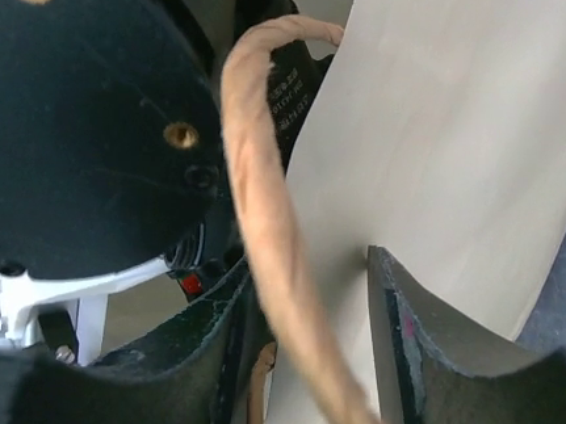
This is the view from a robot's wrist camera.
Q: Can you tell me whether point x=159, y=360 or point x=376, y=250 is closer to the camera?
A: point x=159, y=360
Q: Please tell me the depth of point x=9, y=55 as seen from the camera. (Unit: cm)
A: ~6.7 cm
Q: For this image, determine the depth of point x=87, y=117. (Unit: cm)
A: ~7.3 cm
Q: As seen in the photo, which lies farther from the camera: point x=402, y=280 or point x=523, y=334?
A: point x=523, y=334
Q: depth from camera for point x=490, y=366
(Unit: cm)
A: ~6.6 cm
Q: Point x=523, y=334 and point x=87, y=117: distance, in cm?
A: ~35.9 cm
